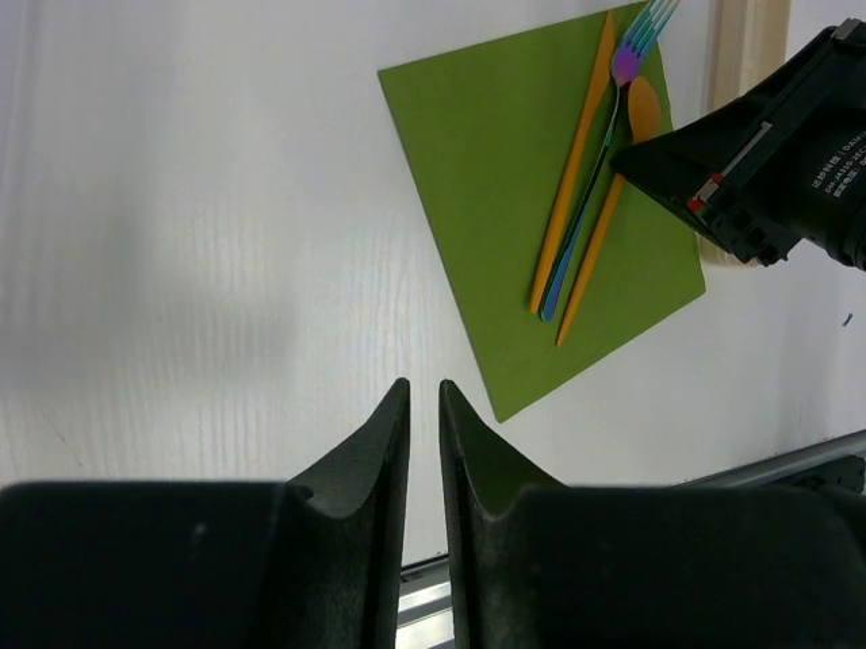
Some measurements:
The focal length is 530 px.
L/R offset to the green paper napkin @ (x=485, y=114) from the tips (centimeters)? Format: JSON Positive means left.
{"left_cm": -3.2}
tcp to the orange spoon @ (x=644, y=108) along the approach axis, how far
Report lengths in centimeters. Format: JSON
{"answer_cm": 24.0}
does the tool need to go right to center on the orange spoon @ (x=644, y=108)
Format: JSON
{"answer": true}
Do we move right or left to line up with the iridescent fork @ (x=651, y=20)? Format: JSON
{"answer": "right"}
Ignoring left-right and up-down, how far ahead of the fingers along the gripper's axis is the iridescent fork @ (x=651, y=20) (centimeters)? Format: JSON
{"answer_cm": 28.1}
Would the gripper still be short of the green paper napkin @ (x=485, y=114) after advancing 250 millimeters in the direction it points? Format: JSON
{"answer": false}
